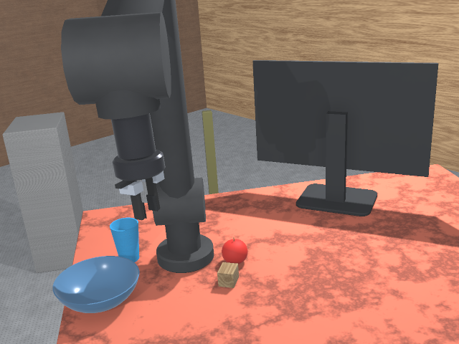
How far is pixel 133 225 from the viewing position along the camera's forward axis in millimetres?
1326

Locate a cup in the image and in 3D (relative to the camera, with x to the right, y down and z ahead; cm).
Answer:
(126, 238), at (-25.4, 16.4, 127.6)

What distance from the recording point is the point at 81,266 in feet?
4.020

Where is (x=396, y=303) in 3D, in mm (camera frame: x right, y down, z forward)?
(355, 279, 1097)

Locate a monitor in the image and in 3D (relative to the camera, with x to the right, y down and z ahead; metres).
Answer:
[345, 123], at (0.322, -0.134, 1.436)

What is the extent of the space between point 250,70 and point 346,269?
13.185 ft

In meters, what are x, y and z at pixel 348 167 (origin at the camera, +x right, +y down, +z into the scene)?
(0.348, -0.014, 1.509)

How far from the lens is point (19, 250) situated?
10.104 ft

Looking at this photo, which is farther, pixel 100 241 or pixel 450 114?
pixel 450 114

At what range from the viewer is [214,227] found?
1461 millimetres

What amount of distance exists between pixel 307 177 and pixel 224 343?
2.863 meters

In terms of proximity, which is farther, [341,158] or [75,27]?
[341,158]

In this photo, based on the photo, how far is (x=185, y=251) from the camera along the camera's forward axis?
1.266 m

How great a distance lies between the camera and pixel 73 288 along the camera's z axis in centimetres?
119.3

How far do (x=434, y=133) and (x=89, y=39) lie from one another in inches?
140.05

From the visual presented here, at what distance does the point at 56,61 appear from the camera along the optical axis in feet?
14.868

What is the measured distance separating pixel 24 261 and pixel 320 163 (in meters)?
2.088

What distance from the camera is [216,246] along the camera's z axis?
4.479 ft

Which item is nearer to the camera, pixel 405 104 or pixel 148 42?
pixel 148 42
